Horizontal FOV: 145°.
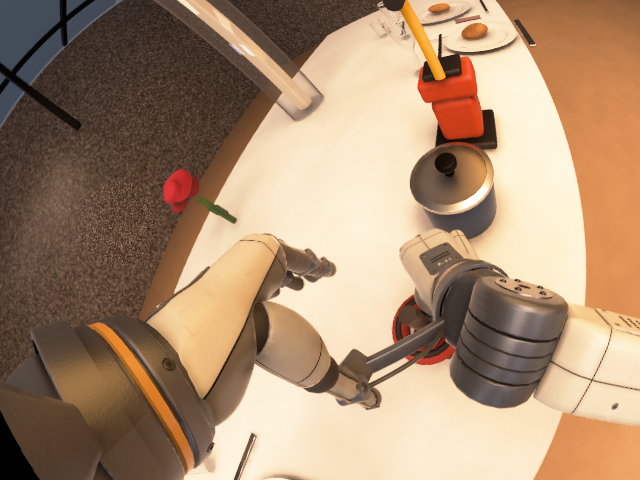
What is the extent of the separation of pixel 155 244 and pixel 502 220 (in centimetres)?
532.4

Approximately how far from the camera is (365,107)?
2.466 feet

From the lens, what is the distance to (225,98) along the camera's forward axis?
16.651ft

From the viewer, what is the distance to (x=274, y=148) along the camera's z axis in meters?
1.046

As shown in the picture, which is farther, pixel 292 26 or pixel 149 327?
pixel 292 26

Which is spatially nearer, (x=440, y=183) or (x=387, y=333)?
(x=440, y=183)

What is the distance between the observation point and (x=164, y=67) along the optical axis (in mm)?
3863

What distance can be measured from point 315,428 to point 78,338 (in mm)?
473

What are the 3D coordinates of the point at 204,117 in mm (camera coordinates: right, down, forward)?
(-2577, -2734, 4783)

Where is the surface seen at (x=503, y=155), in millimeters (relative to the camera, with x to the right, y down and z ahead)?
(356, -164, 382)

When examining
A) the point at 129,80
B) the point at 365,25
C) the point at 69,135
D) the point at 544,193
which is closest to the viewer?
the point at 544,193

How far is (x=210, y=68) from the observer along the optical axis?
4.651 m

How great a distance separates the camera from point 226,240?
92.7cm

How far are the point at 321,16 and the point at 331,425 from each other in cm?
664.2

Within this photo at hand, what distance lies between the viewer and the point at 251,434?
44.0 centimetres

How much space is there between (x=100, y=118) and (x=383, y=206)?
5.539 meters

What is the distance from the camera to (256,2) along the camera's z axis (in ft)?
13.293

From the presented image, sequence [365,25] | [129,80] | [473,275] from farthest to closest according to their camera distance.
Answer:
1. [129,80]
2. [365,25]
3. [473,275]

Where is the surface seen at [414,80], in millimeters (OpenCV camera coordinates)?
(303, -511, 660)

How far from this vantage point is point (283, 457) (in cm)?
37.6

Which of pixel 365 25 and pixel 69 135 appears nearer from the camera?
pixel 365 25

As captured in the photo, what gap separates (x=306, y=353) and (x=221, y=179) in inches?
165.40

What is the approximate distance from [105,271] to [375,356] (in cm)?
531.7
